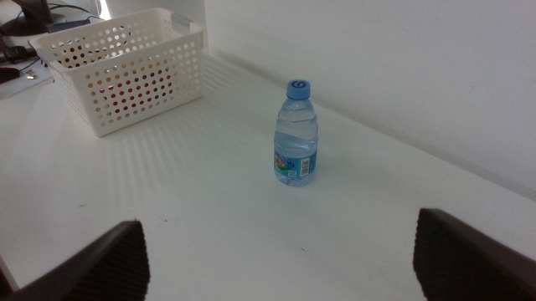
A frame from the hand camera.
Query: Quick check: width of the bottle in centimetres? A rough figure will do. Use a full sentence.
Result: In reality, the bottle is 6 centimetres wide.
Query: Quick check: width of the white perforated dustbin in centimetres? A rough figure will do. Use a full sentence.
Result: In reality, the white perforated dustbin is 26 centimetres wide.
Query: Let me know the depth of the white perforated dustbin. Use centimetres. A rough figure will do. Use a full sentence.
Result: The white perforated dustbin sits 66 centimetres from the camera.
